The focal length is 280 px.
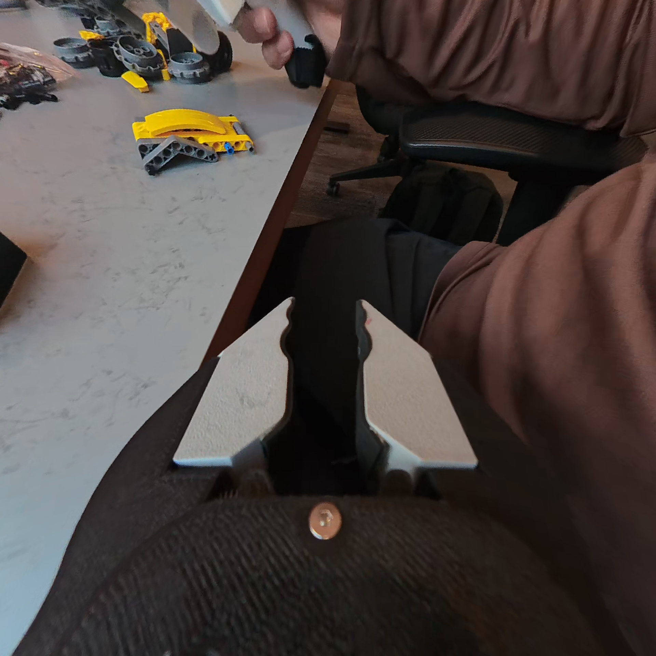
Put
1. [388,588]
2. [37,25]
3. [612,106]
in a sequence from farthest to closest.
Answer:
[37,25] → [612,106] → [388,588]

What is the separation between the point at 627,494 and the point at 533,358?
2.09 inches

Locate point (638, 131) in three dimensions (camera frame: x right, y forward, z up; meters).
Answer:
(0.267, 0.237, 0.169)

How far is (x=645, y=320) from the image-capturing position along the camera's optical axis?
0.319ft

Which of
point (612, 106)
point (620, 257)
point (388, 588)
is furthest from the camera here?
point (612, 106)

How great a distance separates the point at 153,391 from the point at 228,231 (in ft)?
0.34

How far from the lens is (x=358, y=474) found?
20.4cm

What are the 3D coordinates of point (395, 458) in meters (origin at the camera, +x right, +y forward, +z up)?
(0.016, 0.066, -0.032)

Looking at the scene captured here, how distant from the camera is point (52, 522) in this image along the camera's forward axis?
94 mm

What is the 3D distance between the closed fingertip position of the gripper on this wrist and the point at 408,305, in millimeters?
131

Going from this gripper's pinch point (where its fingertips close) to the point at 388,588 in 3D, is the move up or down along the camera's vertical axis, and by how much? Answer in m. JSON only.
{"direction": "down", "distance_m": 0.055}

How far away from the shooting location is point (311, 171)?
138.4 cm

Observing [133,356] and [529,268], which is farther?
[529,268]

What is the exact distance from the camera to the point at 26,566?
0.09 metres

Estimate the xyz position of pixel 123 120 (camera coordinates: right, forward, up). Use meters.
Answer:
(-0.172, 0.231, 0.175)

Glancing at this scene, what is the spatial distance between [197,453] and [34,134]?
304 millimetres

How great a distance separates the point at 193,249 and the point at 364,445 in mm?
147

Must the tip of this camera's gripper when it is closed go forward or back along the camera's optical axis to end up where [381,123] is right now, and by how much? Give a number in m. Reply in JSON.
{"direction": "forward", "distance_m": 0.678}

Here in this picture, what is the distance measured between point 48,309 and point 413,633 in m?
0.19

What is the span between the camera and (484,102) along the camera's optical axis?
25.5cm

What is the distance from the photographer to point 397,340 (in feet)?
0.33

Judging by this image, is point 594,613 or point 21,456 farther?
point 21,456

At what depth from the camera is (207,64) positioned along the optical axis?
275 millimetres

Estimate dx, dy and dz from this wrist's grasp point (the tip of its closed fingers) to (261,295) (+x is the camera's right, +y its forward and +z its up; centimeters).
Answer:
(-5.7, 8.2, 1.3)

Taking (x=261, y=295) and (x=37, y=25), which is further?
(x=37, y=25)

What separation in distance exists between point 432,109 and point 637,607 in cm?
35.5

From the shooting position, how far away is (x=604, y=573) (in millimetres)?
93
